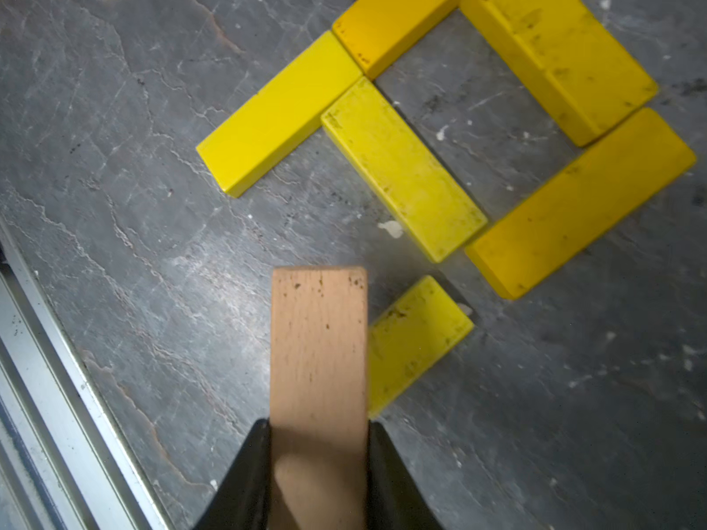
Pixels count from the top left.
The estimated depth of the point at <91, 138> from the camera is 16.5 centimetres.
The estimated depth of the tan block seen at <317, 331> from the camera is 8.2 centimetres.
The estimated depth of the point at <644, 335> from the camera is 14.9 centimetres.
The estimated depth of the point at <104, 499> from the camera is 15.7 centimetres.
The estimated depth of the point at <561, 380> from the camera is 15.0 centimetres.
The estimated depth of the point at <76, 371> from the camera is 16.1 centimetres.
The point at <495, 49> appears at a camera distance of 15.4 centimetres.
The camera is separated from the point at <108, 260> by 16.2 centimetres.
